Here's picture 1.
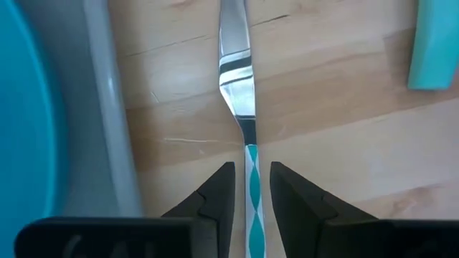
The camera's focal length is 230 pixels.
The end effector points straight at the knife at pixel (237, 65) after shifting 0.3 inches left and 1.7 inches up.
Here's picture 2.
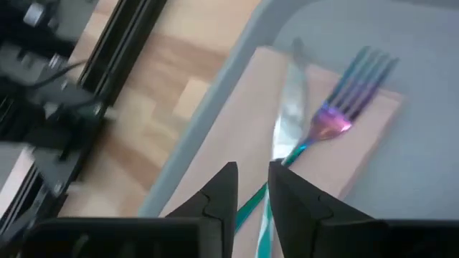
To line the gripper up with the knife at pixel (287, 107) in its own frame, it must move 0.2 inches up.
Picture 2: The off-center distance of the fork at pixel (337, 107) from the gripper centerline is 2.7 inches right.
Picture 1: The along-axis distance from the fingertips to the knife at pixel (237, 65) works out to 1.4 inches.
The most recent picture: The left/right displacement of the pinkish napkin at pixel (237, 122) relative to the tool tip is 0.2 inches left.
